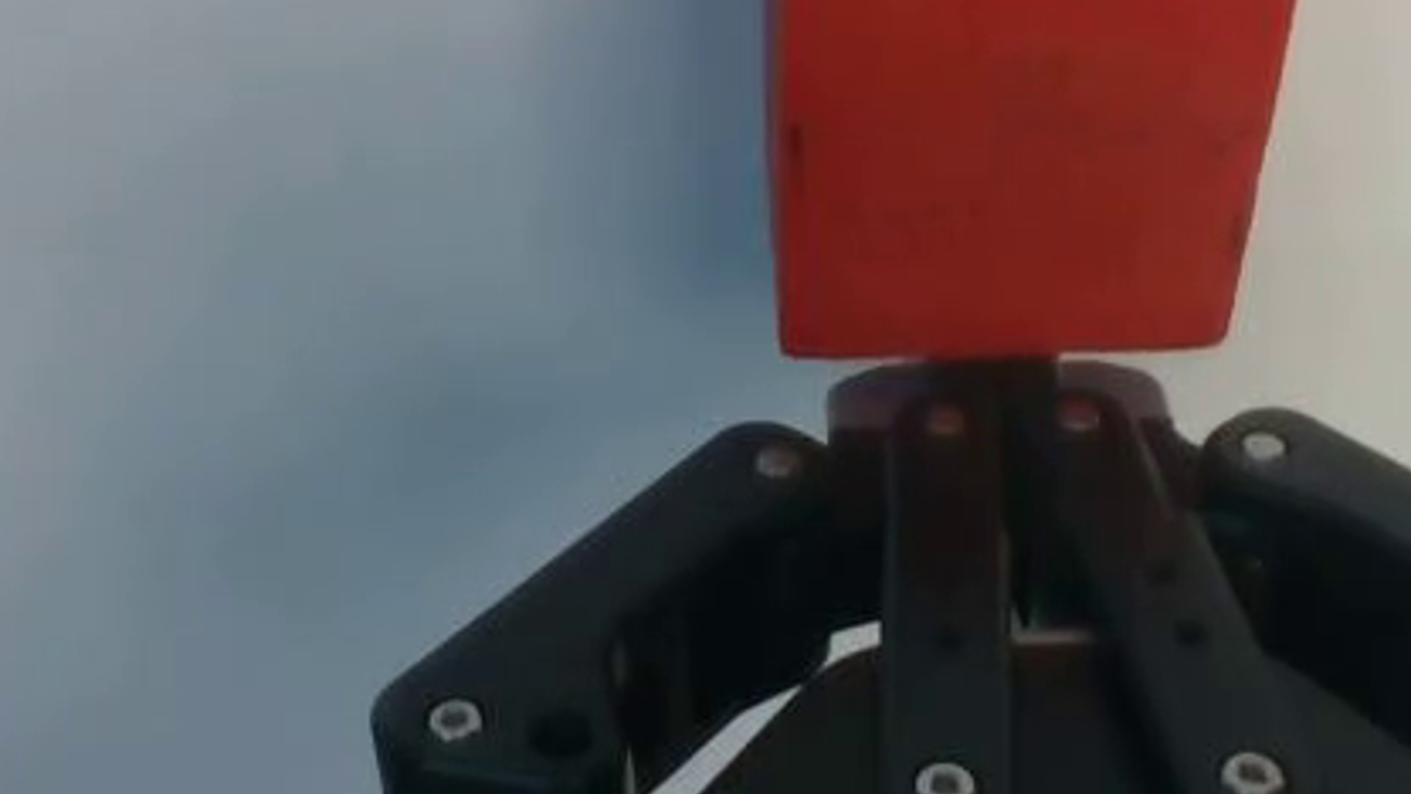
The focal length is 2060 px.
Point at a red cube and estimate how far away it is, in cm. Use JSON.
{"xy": [1026, 59], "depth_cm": 17.9}
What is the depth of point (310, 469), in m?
0.310
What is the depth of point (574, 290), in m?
0.287
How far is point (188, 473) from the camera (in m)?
0.310
